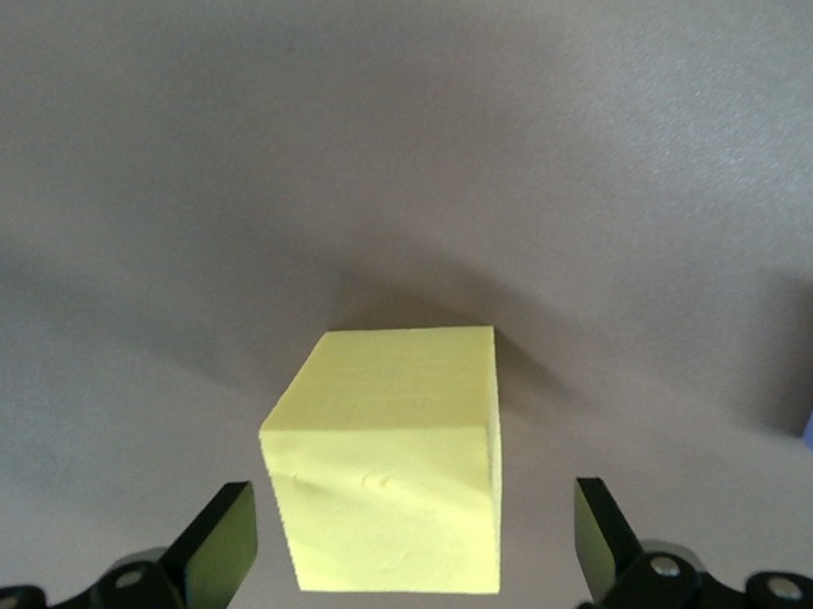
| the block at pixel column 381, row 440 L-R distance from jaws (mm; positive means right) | -8 |
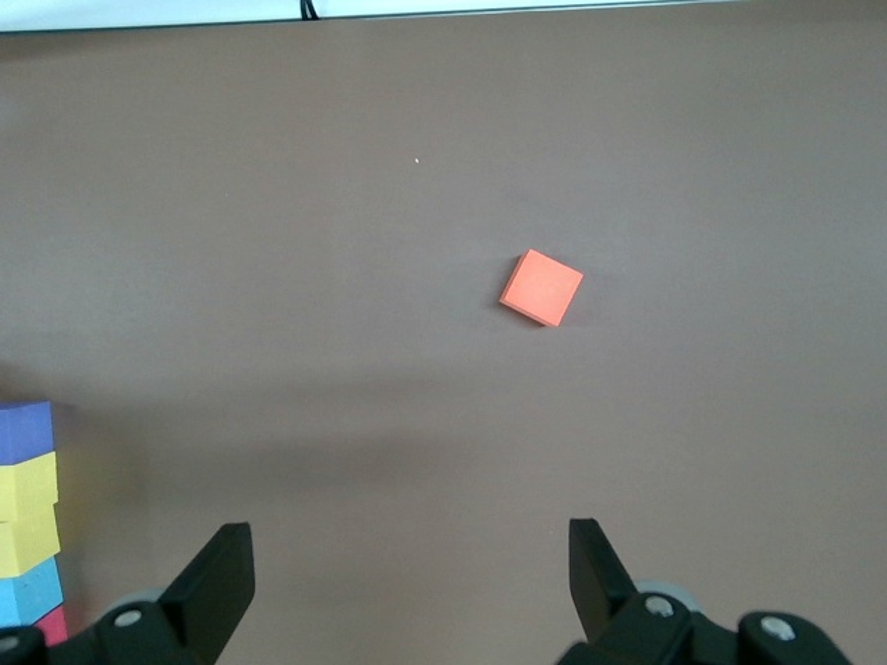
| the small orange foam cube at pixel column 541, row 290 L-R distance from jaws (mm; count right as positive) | +112 |
